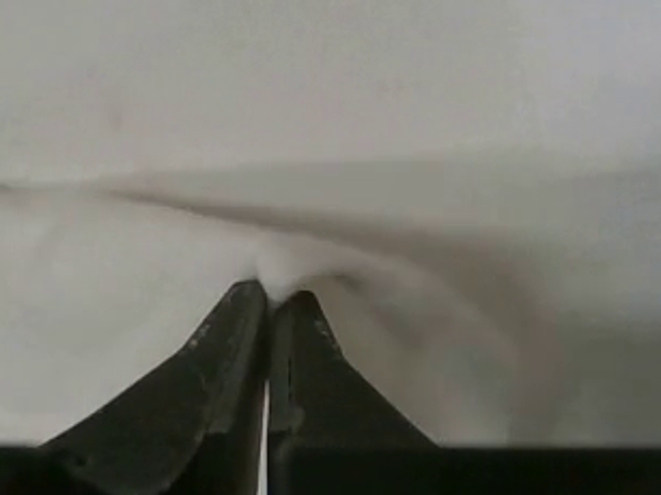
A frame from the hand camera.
What's the depth of the spot at x=186, y=244 in this frame?
A. 24.1 cm
B. 37.9 cm
C. 15.3 cm
Answer: A
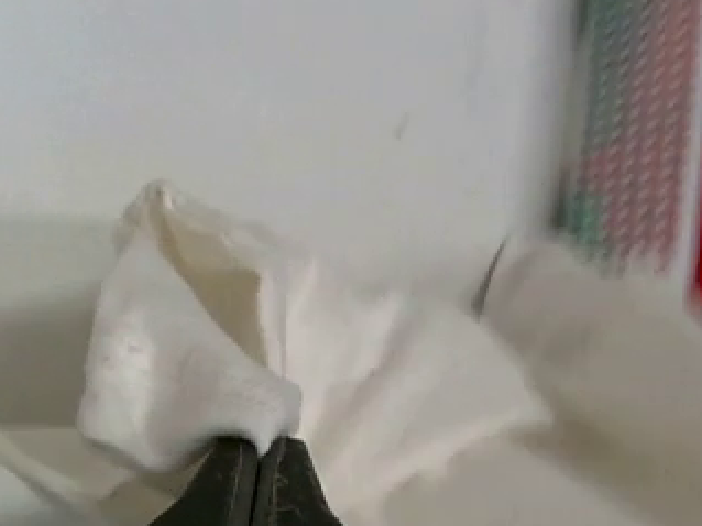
What's the depth of the spot at x=573, y=223 in this frame?
A. 98.1 cm
B. 172.2 cm
C. 55.9 cm
D. 302.1 cm
Answer: C
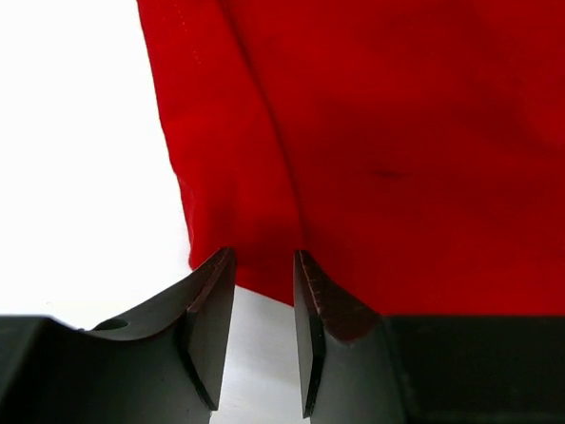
What's the depth of the spot at x=551, y=94 in this frame?
A. 20.6 cm
B. 11.6 cm
Answer: B
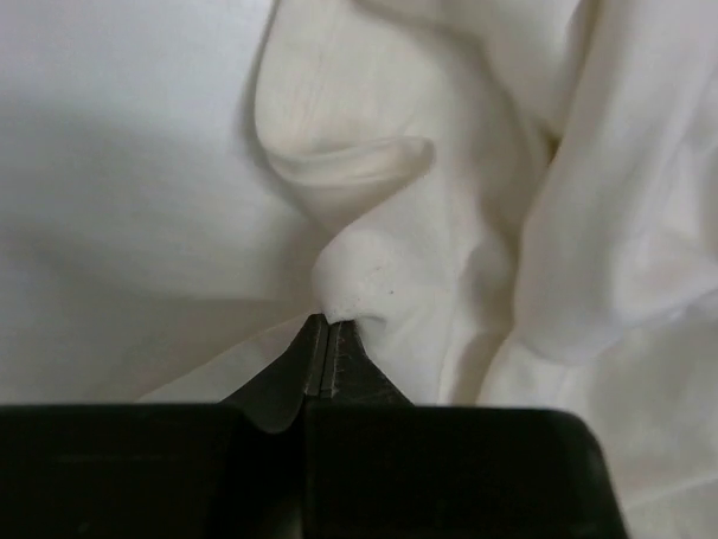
What's the depth of the spot at x=53, y=222 in this frame?
A. 8.6 cm
B. 12.9 cm
C. 3.8 cm
D. 5.7 cm
Answer: B
